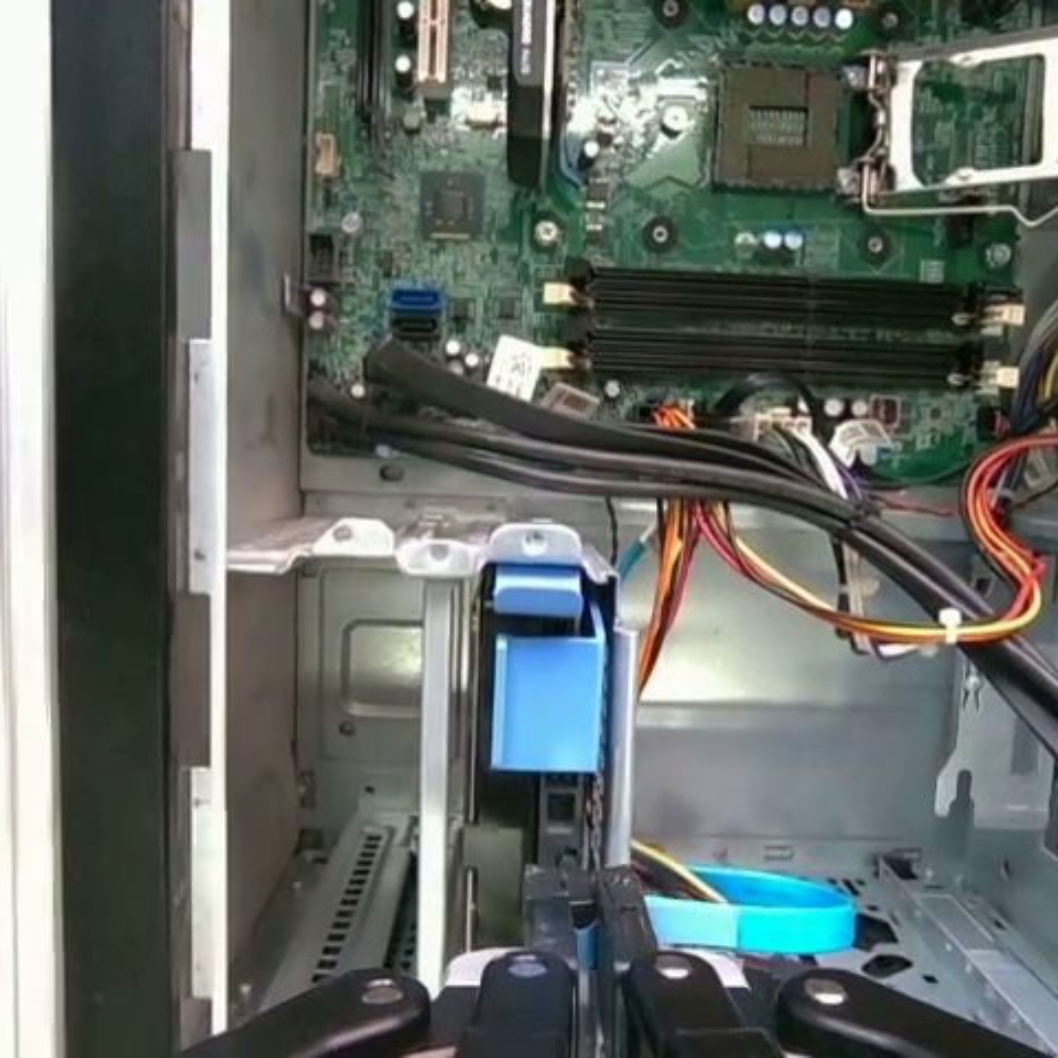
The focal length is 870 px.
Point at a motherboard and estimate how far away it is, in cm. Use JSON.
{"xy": [594, 199], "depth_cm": 29.5}
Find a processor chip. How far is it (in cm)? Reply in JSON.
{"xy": [776, 137], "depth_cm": 29.5}
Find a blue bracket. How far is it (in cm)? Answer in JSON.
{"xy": [776, 913], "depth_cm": 16.8}
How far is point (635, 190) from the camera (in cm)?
29.6
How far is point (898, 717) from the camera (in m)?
0.333
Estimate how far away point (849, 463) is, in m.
0.295
